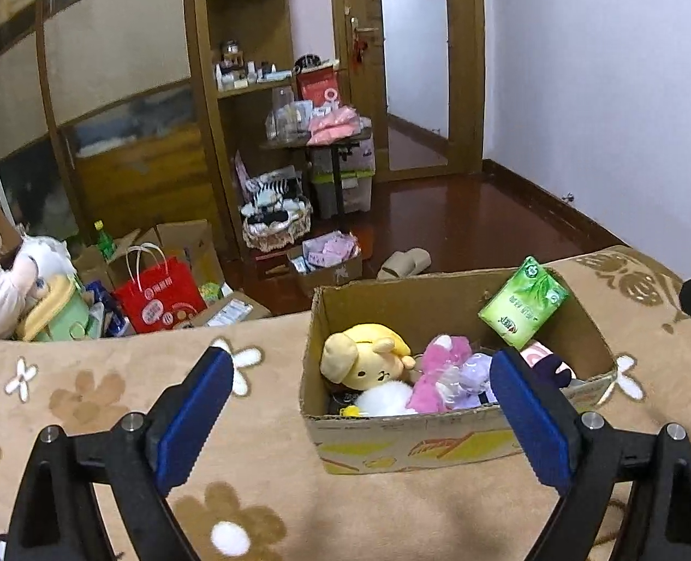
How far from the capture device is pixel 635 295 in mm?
369

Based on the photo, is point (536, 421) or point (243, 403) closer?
point (536, 421)

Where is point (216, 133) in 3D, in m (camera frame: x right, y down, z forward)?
(-0.469, -0.516, 1.061)

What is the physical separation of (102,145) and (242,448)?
136.5cm

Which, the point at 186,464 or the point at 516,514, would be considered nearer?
the point at 186,464

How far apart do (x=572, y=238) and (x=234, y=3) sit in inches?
73.22

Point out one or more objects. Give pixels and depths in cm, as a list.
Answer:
- cardboard box (410,438): 21.5 cm
- brown flower blanket (94,392): 34.6 cm
- yellow plush dog (367,345): 27.2 cm
- pink plush toy (440,370): 28.4 cm

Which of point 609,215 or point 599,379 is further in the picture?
point 609,215

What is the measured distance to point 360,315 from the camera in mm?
333

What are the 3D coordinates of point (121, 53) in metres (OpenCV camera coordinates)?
(-0.822, -0.785, 0.792)

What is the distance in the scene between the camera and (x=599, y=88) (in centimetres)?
95.1

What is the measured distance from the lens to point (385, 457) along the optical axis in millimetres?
237

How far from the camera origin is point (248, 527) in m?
0.23

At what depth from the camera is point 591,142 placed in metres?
1.11

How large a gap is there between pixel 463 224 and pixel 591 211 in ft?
2.15

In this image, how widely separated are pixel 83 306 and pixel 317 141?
2.797 feet

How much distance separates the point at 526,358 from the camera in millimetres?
277

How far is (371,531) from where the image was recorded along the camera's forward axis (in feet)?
0.72
